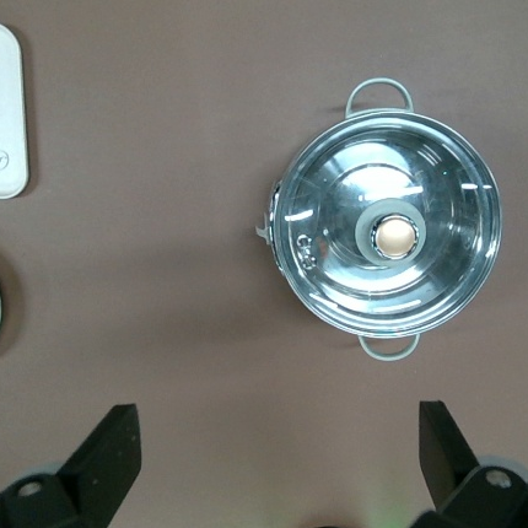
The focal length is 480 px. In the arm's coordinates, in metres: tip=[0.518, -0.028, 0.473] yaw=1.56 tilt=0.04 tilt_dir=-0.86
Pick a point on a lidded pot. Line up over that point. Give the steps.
Lidded pot: at (384, 237)
Spot straight below the gripper: (308, 242)
Offset right in the image ≈ 0.074 m
Offset up in the image ≈ 0.017 m
Image right, in the arm's axes = (cos(yaw), sin(yaw)) = (cos(1.56), sin(1.56)) = (0.011, 1.000)
Image up, in the arm's axes = (-sin(yaw), cos(yaw)) = (-1.000, 0.011)
Move = offset right * image right + offset up * image up = 0.074 * (0.011, 1.000) + 0.017 * (-1.000, 0.011) = (-0.016, 0.074) m
Target = tip + move = (0.518, -0.028) + (-0.016, 0.074) = (0.502, 0.046) m
Distance to move = sqrt((-0.016)^2 + 0.074^2) = 0.076 m
Lined up before moving (within 0.02 m)? 0.076 >= 0.02, so no
